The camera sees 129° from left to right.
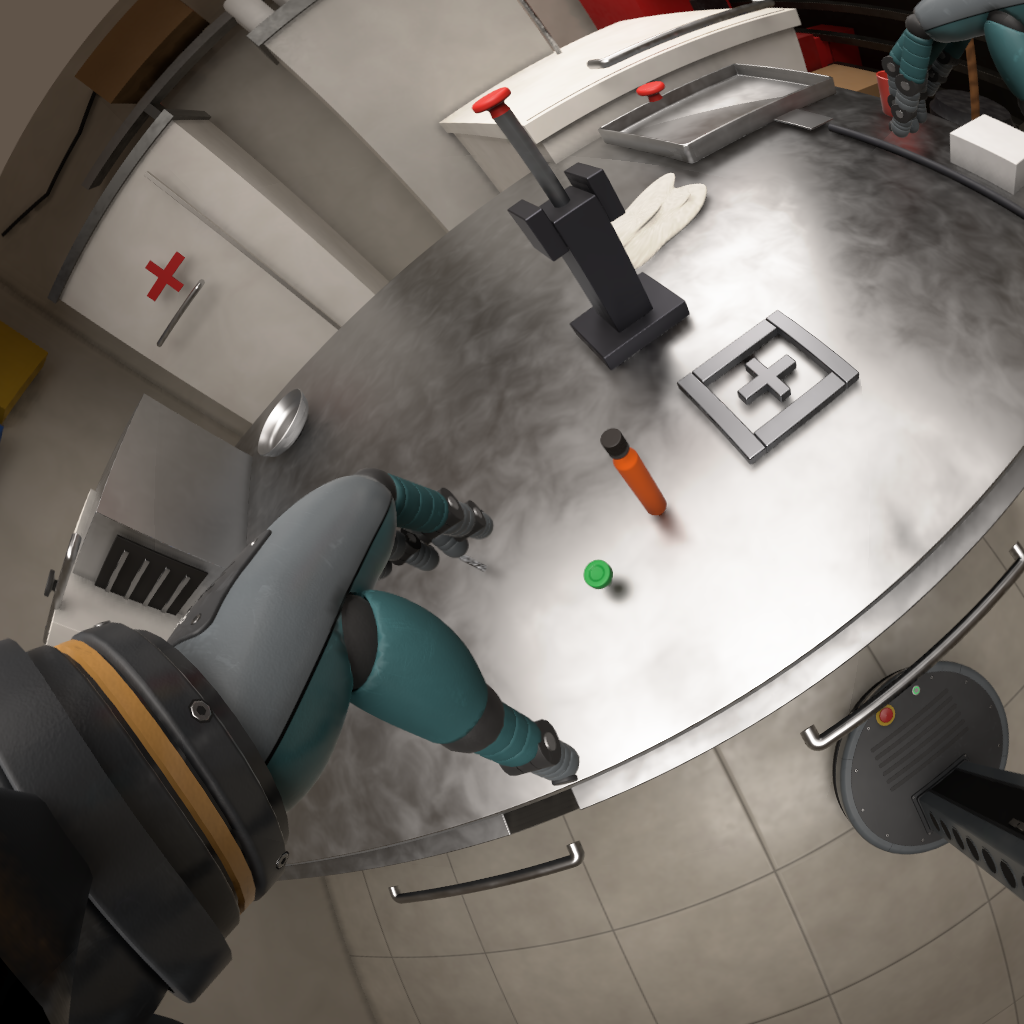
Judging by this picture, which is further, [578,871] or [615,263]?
[578,871]

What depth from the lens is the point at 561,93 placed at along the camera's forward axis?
811 millimetres

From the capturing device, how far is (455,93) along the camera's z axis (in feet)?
4.273

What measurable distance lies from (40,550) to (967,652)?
328.4cm

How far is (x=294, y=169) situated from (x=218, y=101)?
2.129 feet

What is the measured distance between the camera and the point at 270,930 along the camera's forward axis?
1087 millimetres

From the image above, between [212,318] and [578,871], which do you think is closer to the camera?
[578,871]

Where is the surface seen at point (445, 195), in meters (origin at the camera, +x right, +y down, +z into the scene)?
(-0.293, -1.396, 1.659)

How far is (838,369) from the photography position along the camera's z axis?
364 millimetres

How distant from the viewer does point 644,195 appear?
0.623m

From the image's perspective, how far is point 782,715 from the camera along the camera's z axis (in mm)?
976

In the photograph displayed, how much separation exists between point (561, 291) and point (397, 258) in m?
2.316

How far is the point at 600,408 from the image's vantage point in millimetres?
525

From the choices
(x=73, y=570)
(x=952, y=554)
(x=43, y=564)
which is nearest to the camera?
(x=952, y=554)

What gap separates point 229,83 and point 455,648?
291.9 cm

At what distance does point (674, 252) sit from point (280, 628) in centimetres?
69.4

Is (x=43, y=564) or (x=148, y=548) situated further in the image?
(x=43, y=564)

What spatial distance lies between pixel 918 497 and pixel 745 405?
203 millimetres

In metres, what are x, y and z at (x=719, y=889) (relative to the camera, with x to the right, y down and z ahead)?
(0.560, 1.019, 0.838)

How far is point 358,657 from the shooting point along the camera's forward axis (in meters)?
0.089

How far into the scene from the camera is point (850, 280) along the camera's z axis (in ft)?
1.294

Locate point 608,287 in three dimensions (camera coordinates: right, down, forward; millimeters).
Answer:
(110, -255, 467)

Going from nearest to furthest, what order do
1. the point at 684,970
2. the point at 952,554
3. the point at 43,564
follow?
the point at 952,554
the point at 684,970
the point at 43,564
